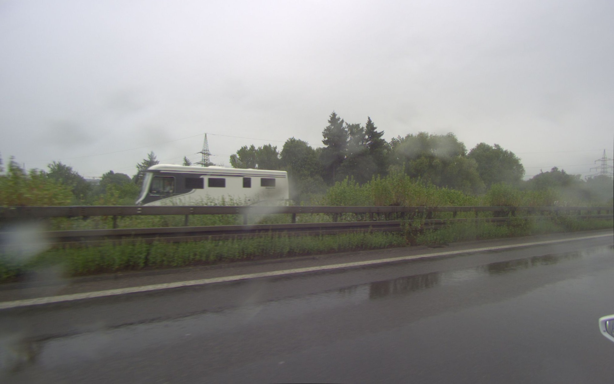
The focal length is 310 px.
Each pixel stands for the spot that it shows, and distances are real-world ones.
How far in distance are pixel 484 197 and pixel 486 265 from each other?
2.71 meters

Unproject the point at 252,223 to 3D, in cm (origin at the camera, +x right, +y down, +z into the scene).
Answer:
(-130, 65, 725)

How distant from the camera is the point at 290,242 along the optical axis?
7.56 meters

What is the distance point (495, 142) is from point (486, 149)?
188 inches

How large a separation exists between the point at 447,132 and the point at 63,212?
65.4 metres

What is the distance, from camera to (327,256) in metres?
7.76

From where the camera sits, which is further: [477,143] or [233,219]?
[477,143]

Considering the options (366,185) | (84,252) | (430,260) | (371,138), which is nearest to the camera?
(84,252)

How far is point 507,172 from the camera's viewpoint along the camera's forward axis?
66555 mm

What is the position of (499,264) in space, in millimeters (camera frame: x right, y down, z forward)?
(7812, 2776, 12977)

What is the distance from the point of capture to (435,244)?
994cm

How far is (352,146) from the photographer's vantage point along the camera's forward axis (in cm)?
5748

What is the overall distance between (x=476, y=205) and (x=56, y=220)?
41.8ft

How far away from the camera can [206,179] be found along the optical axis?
1880 centimetres

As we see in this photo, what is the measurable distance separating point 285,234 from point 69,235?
416cm

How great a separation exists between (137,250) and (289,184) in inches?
625

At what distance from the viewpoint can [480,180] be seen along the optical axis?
56.8 meters

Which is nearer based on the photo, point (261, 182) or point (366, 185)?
point (366, 185)

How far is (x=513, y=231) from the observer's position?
40.7ft

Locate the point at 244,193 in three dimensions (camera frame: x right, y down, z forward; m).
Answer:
(-4.13, -0.05, 19.92)

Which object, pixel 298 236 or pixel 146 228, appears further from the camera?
pixel 298 236

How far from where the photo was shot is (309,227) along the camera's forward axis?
8.02 metres

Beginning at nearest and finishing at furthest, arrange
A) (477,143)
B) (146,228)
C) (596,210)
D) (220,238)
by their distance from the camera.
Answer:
(146,228), (220,238), (596,210), (477,143)
